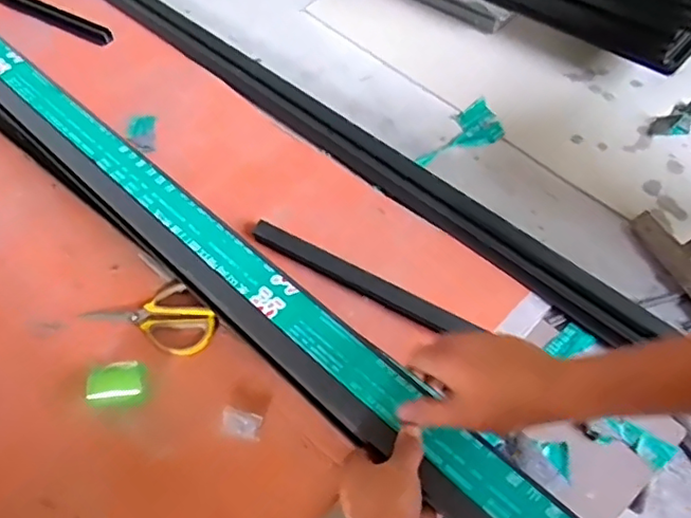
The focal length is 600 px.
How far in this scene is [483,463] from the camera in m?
0.508

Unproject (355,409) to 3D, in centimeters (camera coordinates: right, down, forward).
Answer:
(0.7, 13.3, 53.7)

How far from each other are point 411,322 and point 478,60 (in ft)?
1.810

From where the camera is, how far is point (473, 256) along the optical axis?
2.601 ft

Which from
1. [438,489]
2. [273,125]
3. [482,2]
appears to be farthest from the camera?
[482,2]

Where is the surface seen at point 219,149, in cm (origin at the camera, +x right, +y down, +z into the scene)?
(-19.1, -16.6, 89.7)

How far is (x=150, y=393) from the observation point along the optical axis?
2.218 feet

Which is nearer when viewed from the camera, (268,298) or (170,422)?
(268,298)

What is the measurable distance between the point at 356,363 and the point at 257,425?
0.156m

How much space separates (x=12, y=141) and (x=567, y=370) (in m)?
0.853

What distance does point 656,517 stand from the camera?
2.040 feet

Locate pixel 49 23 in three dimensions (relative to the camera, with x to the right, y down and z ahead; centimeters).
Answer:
(-55.9, -44.4, 109.2)

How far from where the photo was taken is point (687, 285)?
0.762 m

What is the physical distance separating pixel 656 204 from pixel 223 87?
673 millimetres

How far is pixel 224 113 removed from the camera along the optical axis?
937 millimetres

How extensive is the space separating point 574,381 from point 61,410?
1.759 feet

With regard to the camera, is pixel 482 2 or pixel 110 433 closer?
pixel 110 433

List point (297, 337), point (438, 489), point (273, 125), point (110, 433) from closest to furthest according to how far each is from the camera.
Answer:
point (438, 489)
point (297, 337)
point (110, 433)
point (273, 125)

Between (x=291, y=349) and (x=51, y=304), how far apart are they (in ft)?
1.169

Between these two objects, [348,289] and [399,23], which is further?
[399,23]

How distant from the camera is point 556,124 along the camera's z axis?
3.125 ft

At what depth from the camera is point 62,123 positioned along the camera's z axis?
0.750m

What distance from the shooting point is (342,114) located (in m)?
0.950
